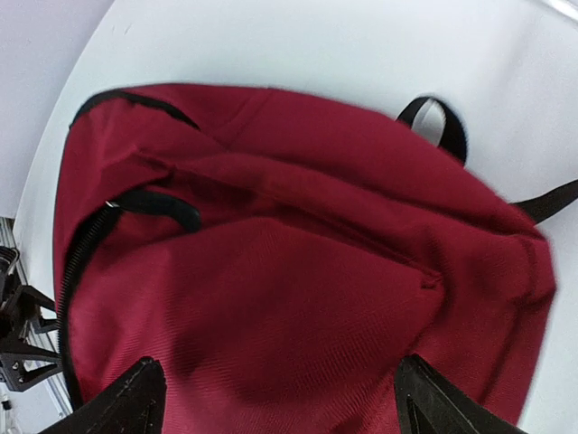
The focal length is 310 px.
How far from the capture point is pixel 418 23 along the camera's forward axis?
207mm

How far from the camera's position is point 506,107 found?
0.175 meters

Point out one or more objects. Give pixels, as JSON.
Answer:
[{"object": "bag", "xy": [298, 272]}]

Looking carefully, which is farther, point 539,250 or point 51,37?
point 51,37

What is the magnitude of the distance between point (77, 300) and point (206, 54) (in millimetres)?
284

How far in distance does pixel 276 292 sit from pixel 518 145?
0.624 feet

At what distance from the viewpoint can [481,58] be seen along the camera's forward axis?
0.602 feet

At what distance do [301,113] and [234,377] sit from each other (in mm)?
151

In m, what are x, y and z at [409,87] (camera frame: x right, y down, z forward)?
(0.095, -0.098, 0.207)

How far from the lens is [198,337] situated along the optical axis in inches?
4.57

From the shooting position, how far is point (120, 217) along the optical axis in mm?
135

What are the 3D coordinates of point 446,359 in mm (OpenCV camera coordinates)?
(76, 65, 120)

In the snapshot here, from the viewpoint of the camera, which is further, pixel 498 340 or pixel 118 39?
pixel 118 39

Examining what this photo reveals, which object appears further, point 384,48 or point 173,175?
point 384,48

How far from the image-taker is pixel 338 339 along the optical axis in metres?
0.123

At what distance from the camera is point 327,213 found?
0.488ft

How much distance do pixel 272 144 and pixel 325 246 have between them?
7.6cm

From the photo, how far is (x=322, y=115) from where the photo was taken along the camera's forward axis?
18.0cm
